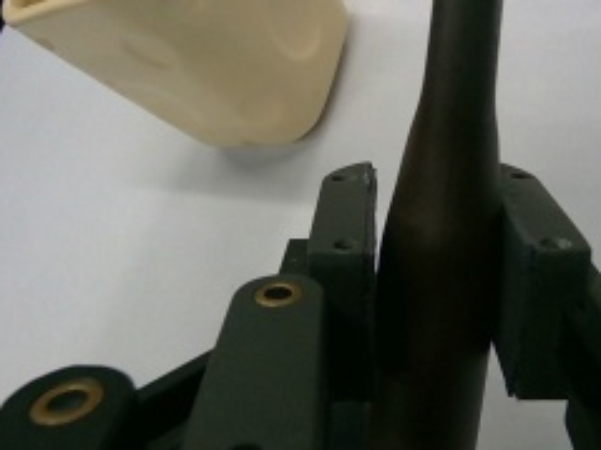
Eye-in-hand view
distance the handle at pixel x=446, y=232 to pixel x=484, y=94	23 millimeters.
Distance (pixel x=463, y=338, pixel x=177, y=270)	216 millimeters.
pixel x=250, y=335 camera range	69 millimeters.
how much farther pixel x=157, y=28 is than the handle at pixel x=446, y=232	111 millimeters.
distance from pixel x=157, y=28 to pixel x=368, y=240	143 millimeters.
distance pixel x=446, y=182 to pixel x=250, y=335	38 millimeters.
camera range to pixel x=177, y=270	284 millimeters.
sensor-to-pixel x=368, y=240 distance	83 millimeters.
